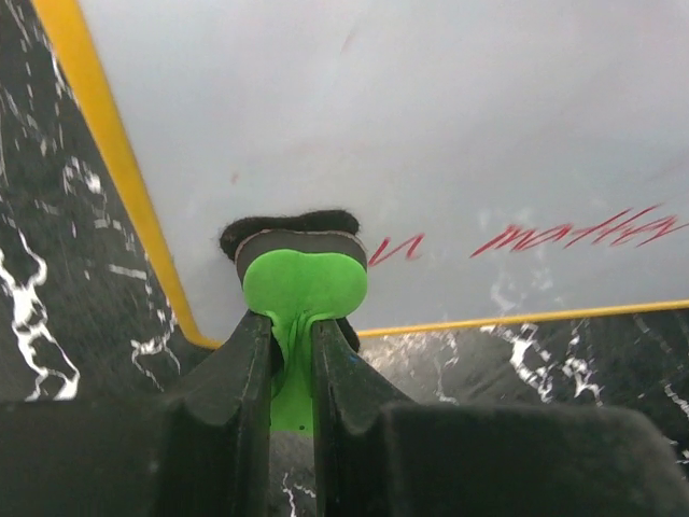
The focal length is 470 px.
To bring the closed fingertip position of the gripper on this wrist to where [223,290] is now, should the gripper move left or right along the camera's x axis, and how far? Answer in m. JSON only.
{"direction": "left", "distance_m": 0.023}

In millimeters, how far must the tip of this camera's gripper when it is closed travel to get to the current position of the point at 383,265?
36

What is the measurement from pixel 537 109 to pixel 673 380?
22.5 cm

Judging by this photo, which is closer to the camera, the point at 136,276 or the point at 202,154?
the point at 202,154

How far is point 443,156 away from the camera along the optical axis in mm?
118

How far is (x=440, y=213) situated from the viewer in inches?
5.47

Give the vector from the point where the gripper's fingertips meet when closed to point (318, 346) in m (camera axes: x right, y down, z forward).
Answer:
(0.011, 0.001, -0.039)

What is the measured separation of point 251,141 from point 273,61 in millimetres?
20

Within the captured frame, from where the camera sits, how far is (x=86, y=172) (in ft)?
0.679

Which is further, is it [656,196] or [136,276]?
[136,276]

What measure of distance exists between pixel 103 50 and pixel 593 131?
0.108m

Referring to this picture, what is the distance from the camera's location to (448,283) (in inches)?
7.08

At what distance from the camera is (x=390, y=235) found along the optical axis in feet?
0.471

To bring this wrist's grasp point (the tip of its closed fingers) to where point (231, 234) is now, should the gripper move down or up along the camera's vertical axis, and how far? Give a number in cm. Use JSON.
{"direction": "up", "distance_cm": 2.6}

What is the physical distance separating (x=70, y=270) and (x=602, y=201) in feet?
0.698

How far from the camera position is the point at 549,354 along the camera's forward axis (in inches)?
9.80

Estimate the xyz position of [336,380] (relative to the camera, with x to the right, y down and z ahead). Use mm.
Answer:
(-2, 23, 88)

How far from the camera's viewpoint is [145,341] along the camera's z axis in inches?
8.19

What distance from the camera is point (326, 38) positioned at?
8.3 cm

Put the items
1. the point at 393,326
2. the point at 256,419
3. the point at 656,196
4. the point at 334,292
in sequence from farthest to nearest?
the point at 393,326 > the point at 656,196 > the point at 334,292 > the point at 256,419

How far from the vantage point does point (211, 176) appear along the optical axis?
0.105m

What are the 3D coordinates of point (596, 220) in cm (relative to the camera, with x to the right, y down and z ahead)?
(8.2, -1.2, 16.0)

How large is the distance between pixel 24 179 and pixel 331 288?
0.556 ft

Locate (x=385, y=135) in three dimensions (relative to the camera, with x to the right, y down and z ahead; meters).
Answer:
(0.009, -0.028, 0.107)

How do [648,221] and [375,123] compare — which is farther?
[648,221]

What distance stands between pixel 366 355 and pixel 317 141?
0.481 feet

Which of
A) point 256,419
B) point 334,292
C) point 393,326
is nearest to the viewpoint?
point 256,419
